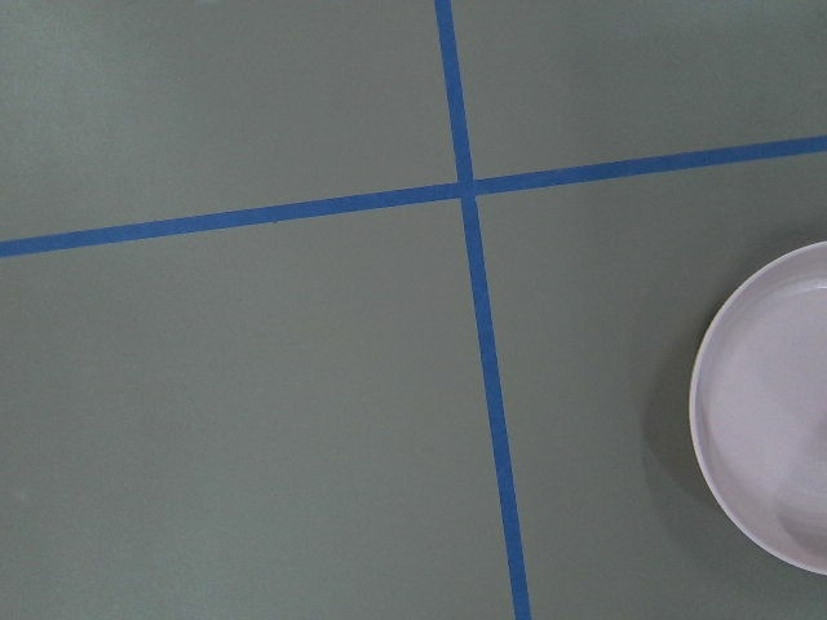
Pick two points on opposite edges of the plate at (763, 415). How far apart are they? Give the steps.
Actual span ~ 16.1 cm
Edge pixels: (757, 271), (757, 544)
Span in pixels = 544 - 271 = 273 px
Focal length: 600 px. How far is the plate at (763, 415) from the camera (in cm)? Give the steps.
Distance = focal length * actual span / span in pixels = 600 * 16.1 / 273 = 35.4 cm
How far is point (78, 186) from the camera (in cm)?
38.8
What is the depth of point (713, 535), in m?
0.38
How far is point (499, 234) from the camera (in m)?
0.38
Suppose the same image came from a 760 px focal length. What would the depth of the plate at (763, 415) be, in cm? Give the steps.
Distance = focal length * actual span / span in pixels = 760 * 16.1 / 273 = 44.8 cm
